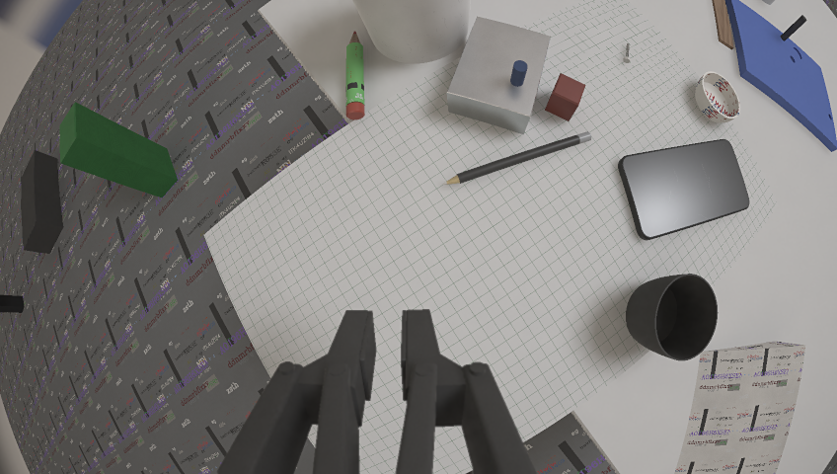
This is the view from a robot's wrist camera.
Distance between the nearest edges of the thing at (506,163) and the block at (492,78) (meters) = 0.015 m
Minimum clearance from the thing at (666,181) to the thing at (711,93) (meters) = 0.017 m
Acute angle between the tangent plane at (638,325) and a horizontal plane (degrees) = 86 deg
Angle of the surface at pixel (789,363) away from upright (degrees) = 69 deg
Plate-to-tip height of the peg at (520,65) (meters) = 0.021 m
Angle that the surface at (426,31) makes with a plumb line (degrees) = 3 deg
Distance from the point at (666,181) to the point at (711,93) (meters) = 0.139 m
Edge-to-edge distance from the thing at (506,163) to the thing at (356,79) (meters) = 0.091 m
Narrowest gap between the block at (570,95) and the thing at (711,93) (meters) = 0.142 m
